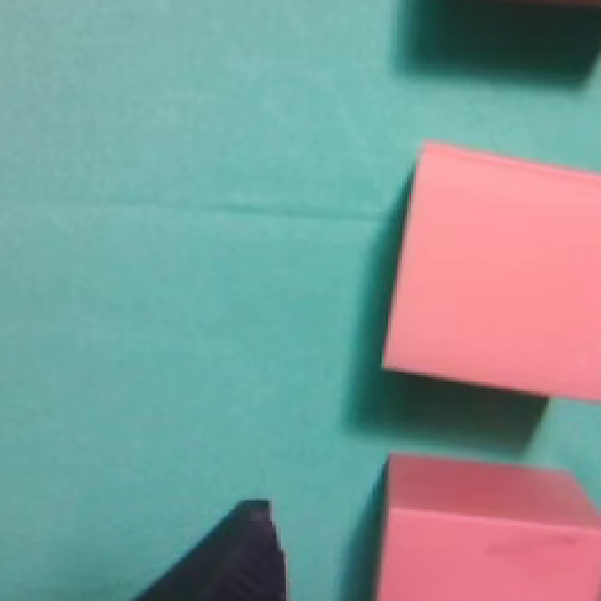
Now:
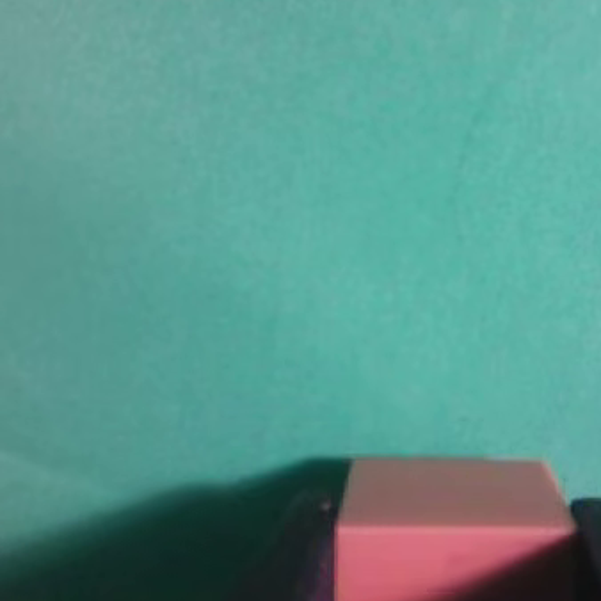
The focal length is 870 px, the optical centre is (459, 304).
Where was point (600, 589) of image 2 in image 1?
on the gripper
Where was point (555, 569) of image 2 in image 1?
moved
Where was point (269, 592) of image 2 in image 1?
on the gripper
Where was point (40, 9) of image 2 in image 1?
out of view
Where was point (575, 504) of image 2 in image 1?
on the gripper
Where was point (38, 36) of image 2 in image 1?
out of view
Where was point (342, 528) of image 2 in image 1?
on the gripper
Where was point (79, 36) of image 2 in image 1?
out of view
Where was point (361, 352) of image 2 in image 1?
out of view
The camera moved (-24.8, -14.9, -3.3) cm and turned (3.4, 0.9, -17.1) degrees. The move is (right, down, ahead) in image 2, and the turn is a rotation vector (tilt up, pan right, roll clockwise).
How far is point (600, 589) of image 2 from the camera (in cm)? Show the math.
Match in image 1: it moves with the camera, so can't triangulate
Depth ~ 9.6 cm
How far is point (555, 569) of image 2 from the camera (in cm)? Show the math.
Match in image 1: it moved, so can't triangulate
Depth ~ 10.8 cm
